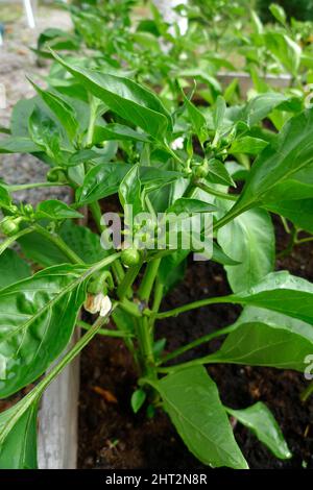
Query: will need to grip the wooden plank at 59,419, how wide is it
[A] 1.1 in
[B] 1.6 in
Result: B
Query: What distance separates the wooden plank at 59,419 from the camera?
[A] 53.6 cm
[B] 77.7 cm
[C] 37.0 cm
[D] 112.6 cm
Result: B
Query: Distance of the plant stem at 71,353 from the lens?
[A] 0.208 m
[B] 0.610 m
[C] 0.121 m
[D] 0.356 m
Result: B
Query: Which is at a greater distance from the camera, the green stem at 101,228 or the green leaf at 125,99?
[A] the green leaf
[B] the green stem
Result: B
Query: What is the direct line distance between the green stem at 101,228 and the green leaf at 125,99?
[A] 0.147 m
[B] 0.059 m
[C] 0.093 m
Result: A
